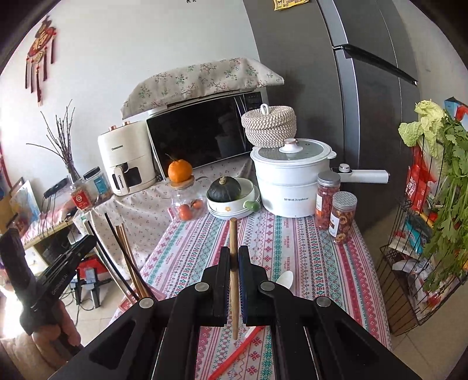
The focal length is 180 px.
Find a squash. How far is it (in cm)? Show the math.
Position in the image: (225, 189)
Endpoints: (208, 189), (240, 189)
Size in the image = 240 - 208 = 32 px
True size ~ 9.9 cm
Depth = focal length * true size / size in the image = 180 * 9.9 / 32 = 55.7 cm
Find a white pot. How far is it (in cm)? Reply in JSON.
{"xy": [288, 170], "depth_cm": 40.6}
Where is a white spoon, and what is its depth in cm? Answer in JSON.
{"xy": [286, 277], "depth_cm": 33.5}
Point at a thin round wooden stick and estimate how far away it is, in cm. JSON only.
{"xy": [233, 222], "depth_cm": 13.7}
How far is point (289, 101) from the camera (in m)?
0.715
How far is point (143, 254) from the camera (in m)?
0.707
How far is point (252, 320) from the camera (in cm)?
6.0
